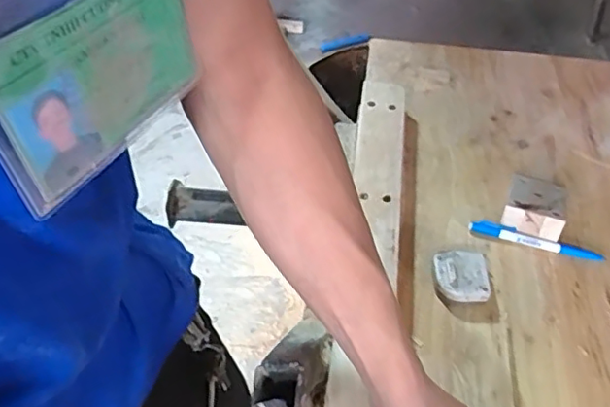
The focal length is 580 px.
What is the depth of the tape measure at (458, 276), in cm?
53.8
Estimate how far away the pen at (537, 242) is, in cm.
58.1
